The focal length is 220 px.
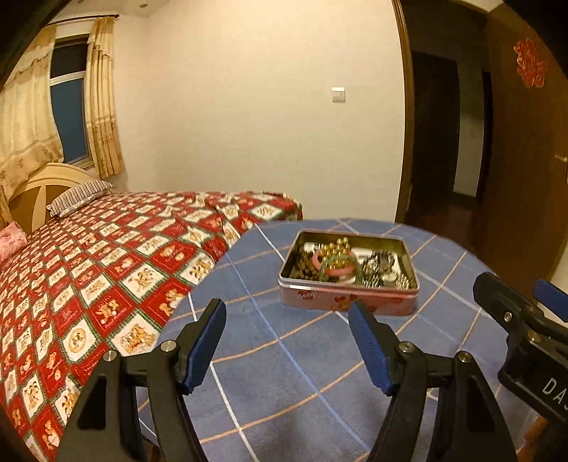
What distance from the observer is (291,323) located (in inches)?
11.12

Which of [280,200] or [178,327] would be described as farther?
[280,200]

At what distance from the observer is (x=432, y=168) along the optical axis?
7.765 feet

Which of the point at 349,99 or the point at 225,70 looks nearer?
the point at 349,99

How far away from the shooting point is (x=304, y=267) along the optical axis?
0.355 meters

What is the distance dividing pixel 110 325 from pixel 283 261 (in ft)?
1.103

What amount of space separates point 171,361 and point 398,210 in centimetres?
160.7

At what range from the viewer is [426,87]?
72.41 inches

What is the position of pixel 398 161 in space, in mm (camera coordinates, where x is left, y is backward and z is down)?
(-743, -1235, -551)

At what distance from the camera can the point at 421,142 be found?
2251mm

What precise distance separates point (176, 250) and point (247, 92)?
144.6 cm

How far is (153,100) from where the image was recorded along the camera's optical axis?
5.129 ft

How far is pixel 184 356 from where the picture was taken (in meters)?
0.068

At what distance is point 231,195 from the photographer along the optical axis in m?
0.757

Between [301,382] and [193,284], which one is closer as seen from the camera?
[301,382]

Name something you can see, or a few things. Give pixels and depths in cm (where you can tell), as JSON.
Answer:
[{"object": "red patchwork bed", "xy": [107, 267], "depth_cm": 39.0}, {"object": "round table", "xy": [284, 373], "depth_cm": 21.6}, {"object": "open pink tin", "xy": [350, 297]}, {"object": "pink bangle", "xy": [336, 265]}]

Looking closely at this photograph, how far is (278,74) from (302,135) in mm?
506

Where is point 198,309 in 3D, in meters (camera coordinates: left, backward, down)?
(0.128, -0.291, 0.094)
